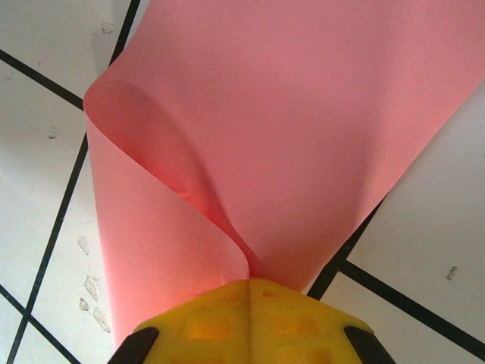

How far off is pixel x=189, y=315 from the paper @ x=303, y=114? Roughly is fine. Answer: 6 centimeters
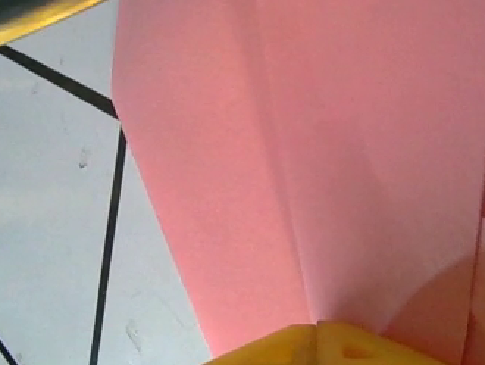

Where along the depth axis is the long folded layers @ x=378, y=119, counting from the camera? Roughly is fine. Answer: 9 centimeters
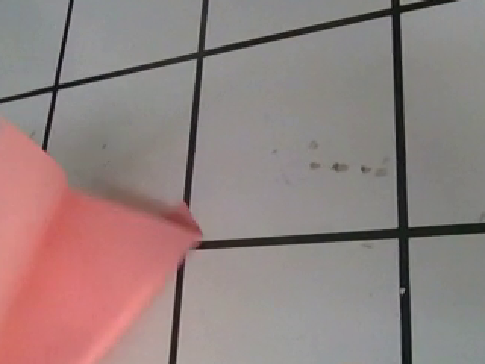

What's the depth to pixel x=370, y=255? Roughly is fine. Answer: 23 centimeters
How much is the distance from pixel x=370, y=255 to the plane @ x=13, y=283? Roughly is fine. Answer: 15 centimeters
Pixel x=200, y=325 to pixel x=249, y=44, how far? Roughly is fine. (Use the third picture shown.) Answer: 14 centimeters
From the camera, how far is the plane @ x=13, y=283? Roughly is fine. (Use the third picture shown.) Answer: 25 centimeters
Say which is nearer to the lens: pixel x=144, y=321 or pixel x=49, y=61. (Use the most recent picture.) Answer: pixel x=144, y=321
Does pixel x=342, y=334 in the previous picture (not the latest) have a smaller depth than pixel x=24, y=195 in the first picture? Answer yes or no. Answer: yes
